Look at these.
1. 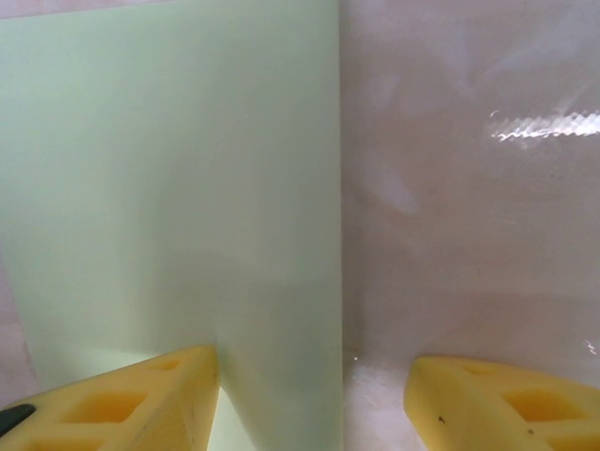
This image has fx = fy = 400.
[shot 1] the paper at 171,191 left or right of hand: Left
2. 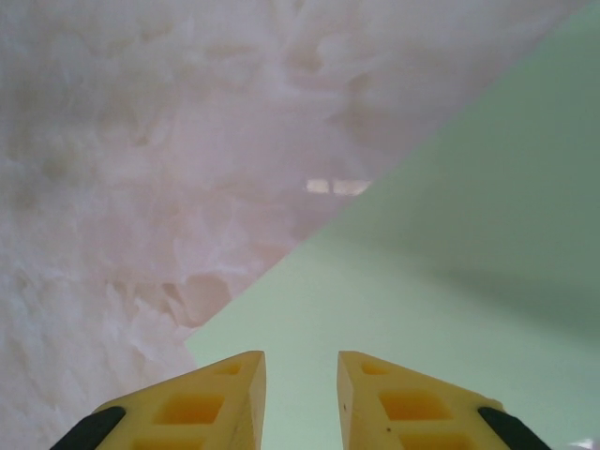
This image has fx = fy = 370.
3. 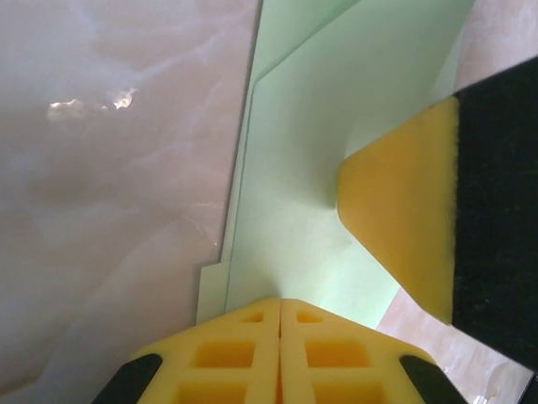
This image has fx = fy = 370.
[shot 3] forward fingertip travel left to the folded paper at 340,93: 1 inch
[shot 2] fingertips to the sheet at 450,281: Right: 2 inches, up: 0 inches and forward: 1 inch
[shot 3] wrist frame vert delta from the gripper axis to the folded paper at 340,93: Up: 2 inches
